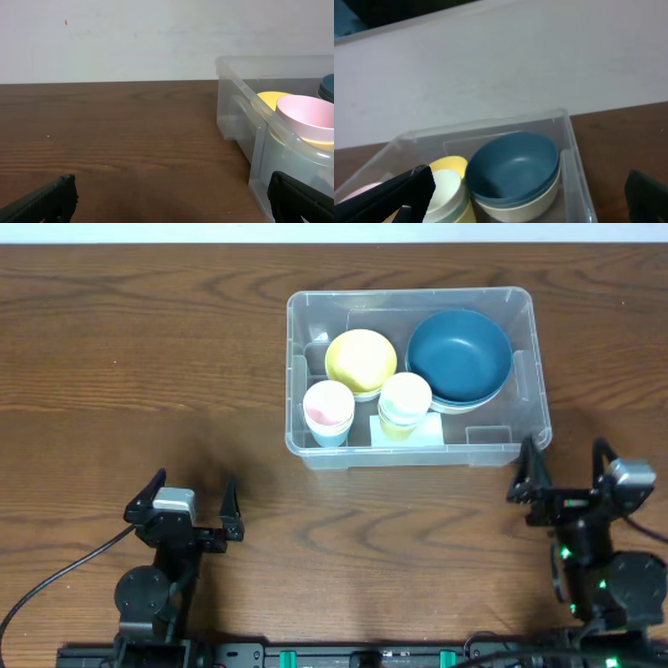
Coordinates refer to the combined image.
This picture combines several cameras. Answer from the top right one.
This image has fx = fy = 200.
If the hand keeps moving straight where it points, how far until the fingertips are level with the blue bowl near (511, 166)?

about 10.0 inches

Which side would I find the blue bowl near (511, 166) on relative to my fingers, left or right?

left

